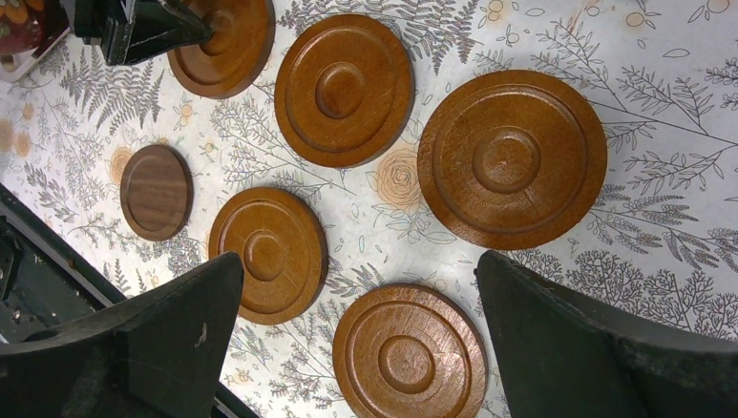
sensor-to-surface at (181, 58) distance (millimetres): 356
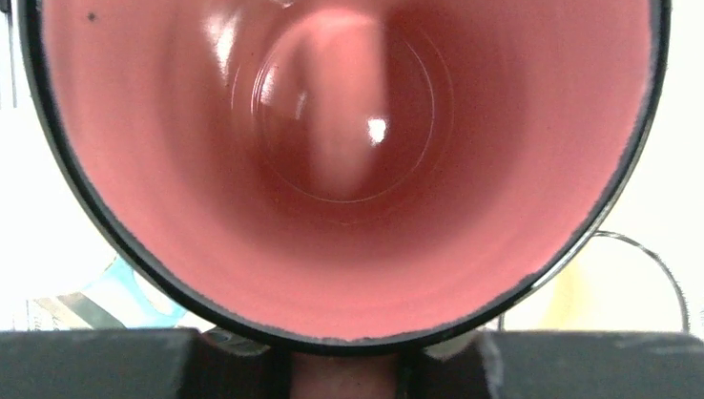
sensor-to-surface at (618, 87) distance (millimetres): 64
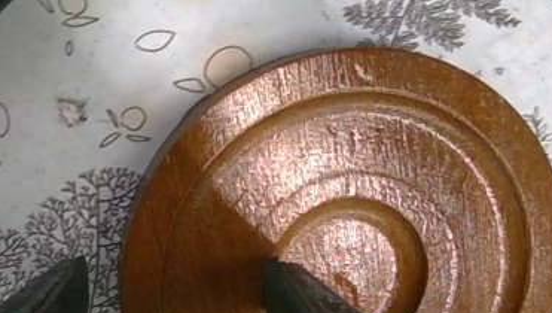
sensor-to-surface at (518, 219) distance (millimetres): 161
